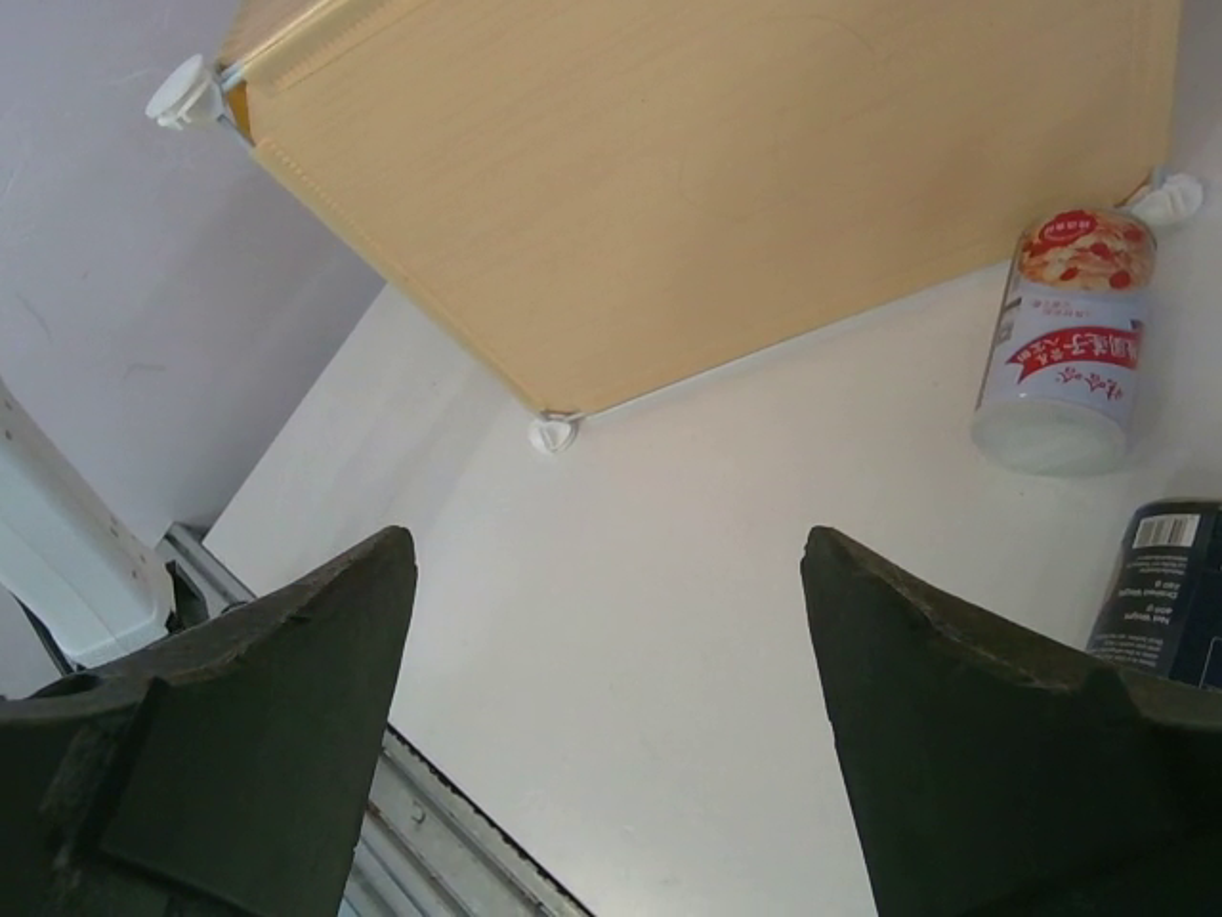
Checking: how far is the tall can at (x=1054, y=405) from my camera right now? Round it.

0.33 m

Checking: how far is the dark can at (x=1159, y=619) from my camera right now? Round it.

0.27 m

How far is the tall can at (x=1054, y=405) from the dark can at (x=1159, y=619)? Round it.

0.10 m

